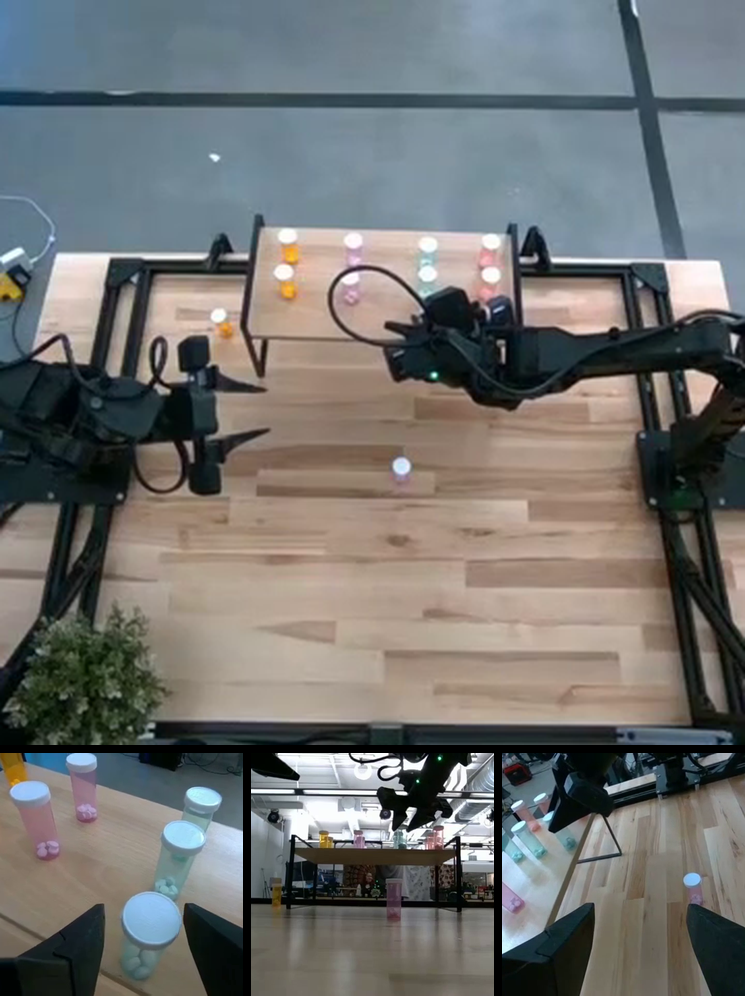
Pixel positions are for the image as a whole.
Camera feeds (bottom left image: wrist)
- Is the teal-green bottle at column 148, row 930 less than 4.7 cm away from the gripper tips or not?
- yes
